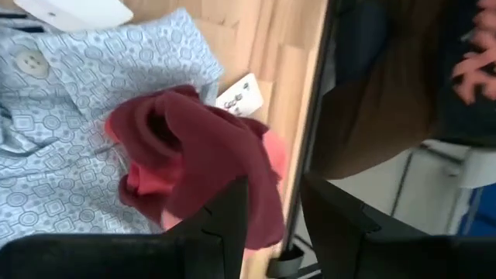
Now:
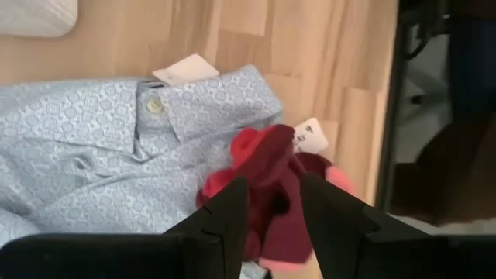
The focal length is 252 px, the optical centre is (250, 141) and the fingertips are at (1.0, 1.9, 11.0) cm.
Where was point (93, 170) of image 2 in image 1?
out of view
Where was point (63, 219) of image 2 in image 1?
out of view
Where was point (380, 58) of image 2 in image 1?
[316, 11]
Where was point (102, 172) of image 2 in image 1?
out of view
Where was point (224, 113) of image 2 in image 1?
[150, 78]
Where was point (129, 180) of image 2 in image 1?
[4, 183]
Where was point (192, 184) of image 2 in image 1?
[111, 172]
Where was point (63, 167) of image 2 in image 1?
out of view
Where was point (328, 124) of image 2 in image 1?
[263, 82]
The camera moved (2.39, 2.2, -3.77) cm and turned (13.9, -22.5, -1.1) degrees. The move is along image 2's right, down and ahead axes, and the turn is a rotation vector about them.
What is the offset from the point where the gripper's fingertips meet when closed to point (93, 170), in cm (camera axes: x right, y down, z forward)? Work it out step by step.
Same point in image 1: out of view, so can't triangulate
Estimated depth ~ 17.5 cm
Right of the camera = (x - centre x) * depth / focal length = (93 - 250) * 17.5 / 252 = -10.9 cm
Down from the camera = (y - centre y) * depth / focal length = (170 - 141) * 17.5 / 252 = 2.0 cm
From the fingertips = (right, down, depth) - fingertips = (-10.9, 2.0, 17.5) - (1.0, 1.9, 11.0) = (-11.9, 0.1, 6.5) cm
Between the fingers? no
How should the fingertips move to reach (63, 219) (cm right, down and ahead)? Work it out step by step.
Same point in image 1: out of view, so can't triangulate
Estimated depth ~ 17.0 cm
Right of the camera ~ -12.8 cm
Down from the camera ~ 5.3 cm
From the fingertips = (right, down, depth) - fingertips = (-12.8, 5.3, 17.0) - (1.0, 1.9, 11.0) = (-13.8, 3.4, 6.0) cm
Between the fingers? no
